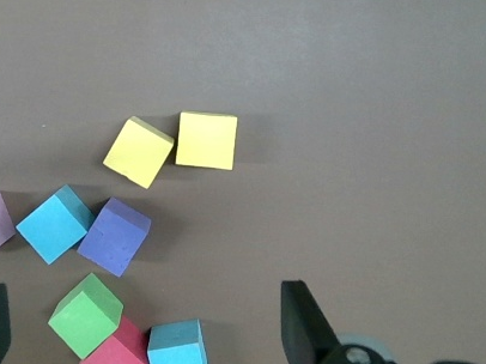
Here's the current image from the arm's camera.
Were the light blue cube at x=177, y=347 swapped with the green cube at x=86, y=315, would the light blue cube at x=177, y=347 move toward the right side of the frame?
No.
To stop the light blue cube at x=177, y=347 from being pushed sideways into the green cube at x=86, y=315, which side of the light blue cube at x=177, y=347 should a stopper go on, right or left, as the camera sees it?
Left.
Which way should the yellow cube at x=140, y=150 slide to reach the farther side edge of the photo, left or right?
Right.
